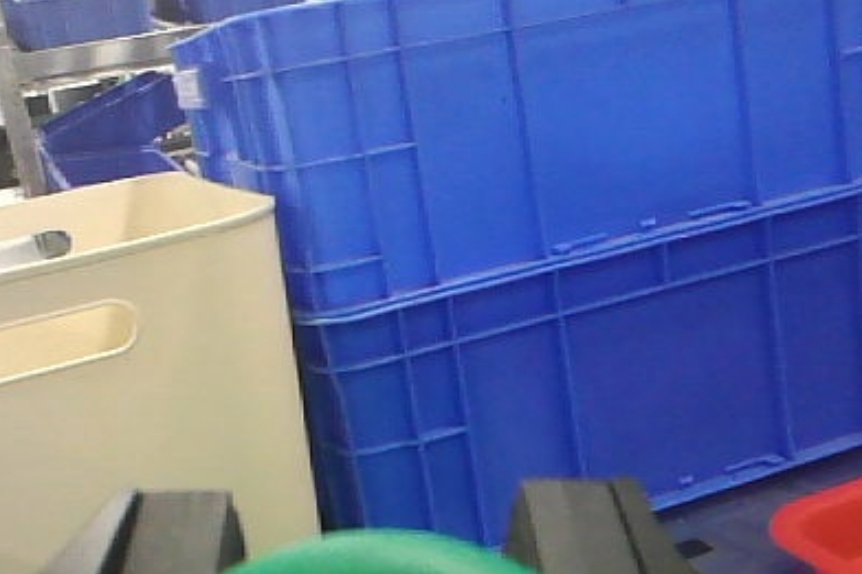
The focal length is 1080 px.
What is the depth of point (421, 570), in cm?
7.7
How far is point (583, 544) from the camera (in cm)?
10.6
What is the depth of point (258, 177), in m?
0.575
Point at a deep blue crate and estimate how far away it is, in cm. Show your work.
Location: (695, 361)
Opposite edges: (614, 247), (675, 502)
Size in pixels = √((675 - 614)² + (502 - 247)²) = 262 px
Physical size ≈ 15.8 cm
Depth = focal length × physical size / size in pixels = 1080 × 15.8 / 262 = 65.1 cm
